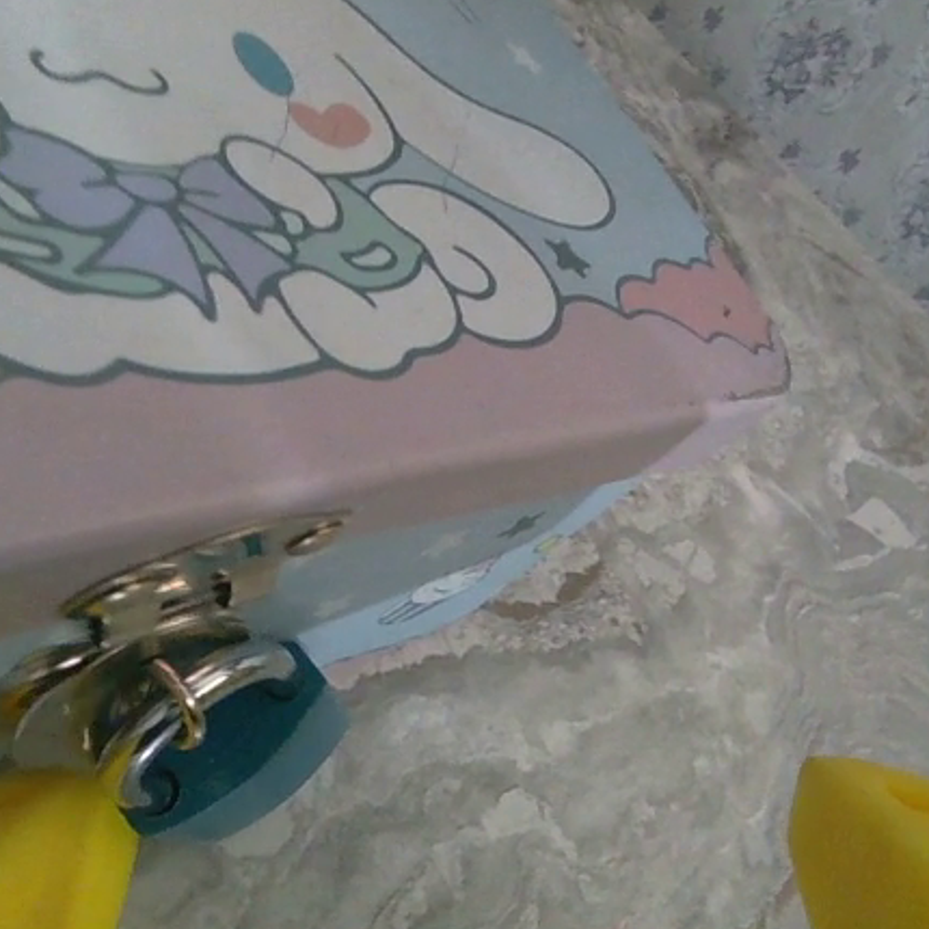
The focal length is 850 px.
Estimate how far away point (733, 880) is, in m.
0.160
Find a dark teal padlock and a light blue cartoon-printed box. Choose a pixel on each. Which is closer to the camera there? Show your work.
Dark teal padlock: pixel (273, 733), depth ≈ 8.9 cm
Light blue cartoon-printed box: pixel (210, 314), depth ≈ 5.9 cm
Compare the depths: 5.9 < 8.9
Closer: light blue cartoon-printed box
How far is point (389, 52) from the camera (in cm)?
9.3
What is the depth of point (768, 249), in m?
0.364
